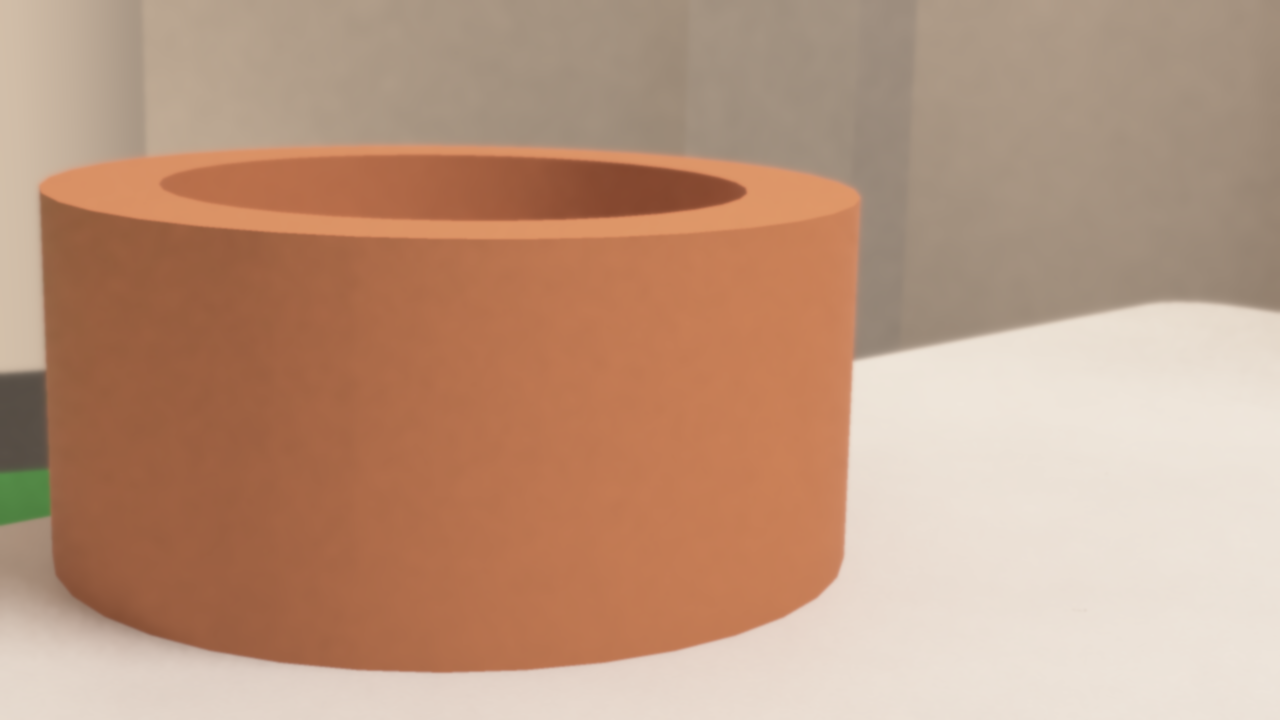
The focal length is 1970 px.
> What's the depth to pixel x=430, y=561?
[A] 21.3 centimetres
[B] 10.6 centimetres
A
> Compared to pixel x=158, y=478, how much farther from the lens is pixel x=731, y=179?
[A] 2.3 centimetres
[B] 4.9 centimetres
B
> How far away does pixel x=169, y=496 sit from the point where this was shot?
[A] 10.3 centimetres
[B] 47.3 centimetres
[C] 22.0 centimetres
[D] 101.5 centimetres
C
